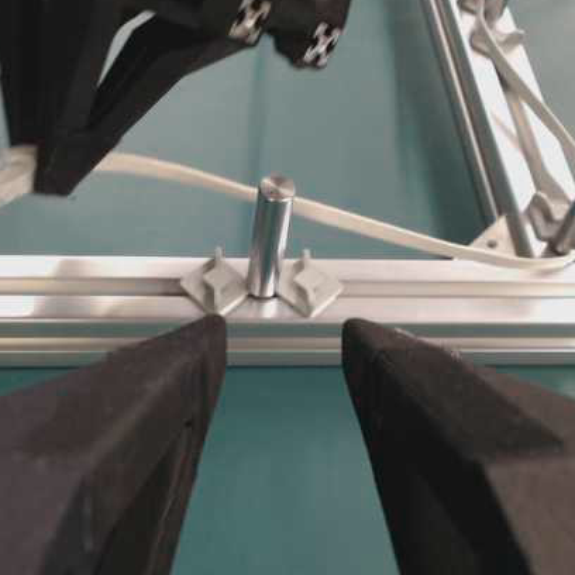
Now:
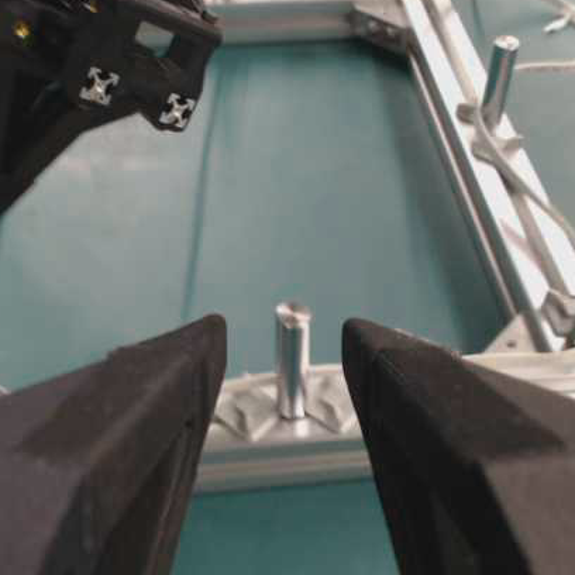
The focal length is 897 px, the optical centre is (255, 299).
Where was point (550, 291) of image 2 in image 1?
[537, 193]
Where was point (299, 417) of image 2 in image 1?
[268, 297]
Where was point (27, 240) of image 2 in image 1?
out of view
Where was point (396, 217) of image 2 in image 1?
[383, 103]
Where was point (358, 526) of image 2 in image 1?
[319, 414]
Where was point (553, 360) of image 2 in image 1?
[532, 265]
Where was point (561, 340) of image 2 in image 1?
[543, 244]
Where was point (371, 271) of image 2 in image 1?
[352, 156]
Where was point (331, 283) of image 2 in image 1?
[310, 165]
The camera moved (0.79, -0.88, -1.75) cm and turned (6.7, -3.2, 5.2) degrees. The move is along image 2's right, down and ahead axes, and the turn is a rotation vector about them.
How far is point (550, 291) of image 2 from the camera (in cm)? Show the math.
Match in image 1: (537, 193)
Lens distortion: small
Without the rotation = (537, 193) rotated by (-6.7, 3.2, -5.2) degrees = (584, 270)
Parallax in x = 584 - 550 = 34 px
Pixels from centre = 584 - 255 = 329 px
Depth = (focal length * move right - pixels from centre * move ahead) / parallax = (897 * 0.79 - 329 * (-1.75)) / 34 = (708.63 - (-575.75)) / 34 = 1284.38 / 34 = 37.8 cm
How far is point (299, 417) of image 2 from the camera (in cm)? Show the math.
Match in image 1: (268, 297)
Lens distortion: small
Without the rotation = (268, 297) rotated by (-6.7, 3.2, -5.2) degrees = (323, 399)
Parallax in x = 323 - 299 = 24 px
Pixels from centre = 323 - 255 = 68 px
Depth = (focal length * move right - pixels from centre * move ahead) / parallax = (897 * 0.79 - 68 * (-1.75)) / 24 = (708.63 - (-119)) / 24 = 827.63 / 24 = 34.5 cm
